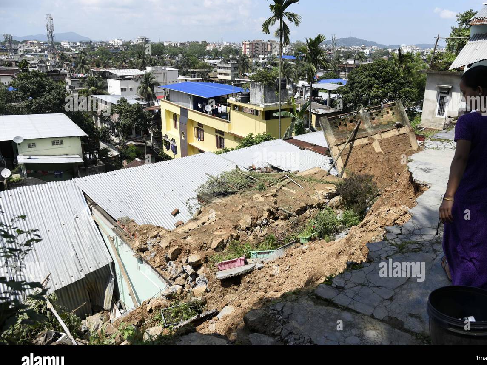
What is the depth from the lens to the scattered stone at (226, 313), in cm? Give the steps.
Edge pixels: (218, 319), (232, 306)
Physical size parallel to the image plane ≈ 23.5 cm
Apparent size = √((232 − 218)² + (319 − 306)²) = 19 px
Focal length ≈ 360 px
Depth = focal length × physical size ÷ apparent size = 360 × 23.5 ÷ 19 = 445.3 cm
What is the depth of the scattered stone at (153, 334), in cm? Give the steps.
Edge pixels: (143, 335), (163, 331)
Physical size parallel to the image plane ≈ 27.7 cm
Apparent size = √((163 − 143)² + (335 − 331)²) = 20 px
Depth = focal length × physical size ÷ apparent size = 360 × 27.7 ÷ 20 = 498.6 cm
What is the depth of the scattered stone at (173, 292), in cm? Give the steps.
Edge pixels: (163, 296), (182, 286)
Physical size parallel to the image plane ≈ 33.8 cm
Apparent size = √((182 − 163)² + (296 − 286)²) = 21 px
Depth = focal length × physical size ÷ apparent size = 360 × 33.8 ÷ 21 = 579.4 cm
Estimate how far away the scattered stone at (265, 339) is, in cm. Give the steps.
Edge pixels: (250, 342), (282, 343)
Physical size parallel to the image plane ≈ 27.7 cm
Apparent size = √((282 − 250)² + (343 − 342)²) = 32 px
Depth = focal length × physical size ÷ apparent size = 360 × 27.7 ÷ 32 = 311.6 cm
